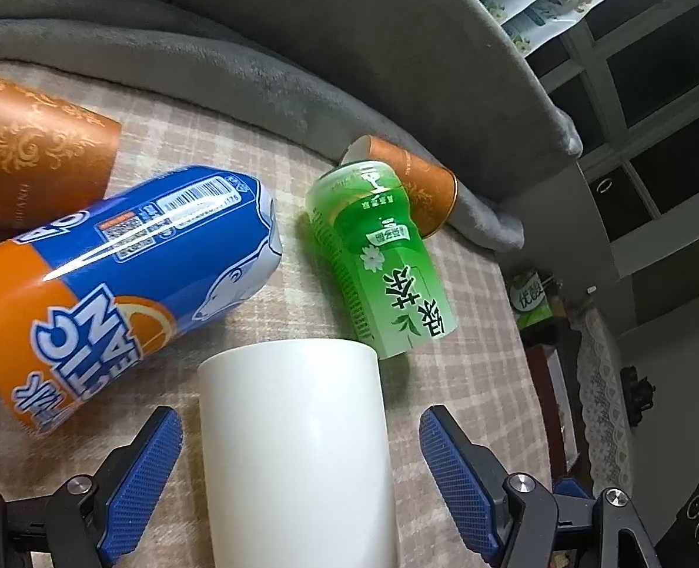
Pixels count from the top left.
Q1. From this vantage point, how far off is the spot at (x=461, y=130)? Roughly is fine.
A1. Roughly 353 mm.

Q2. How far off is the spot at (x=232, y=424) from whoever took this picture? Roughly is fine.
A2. Looks like 102 mm.

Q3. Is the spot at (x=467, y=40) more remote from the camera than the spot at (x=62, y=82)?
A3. yes

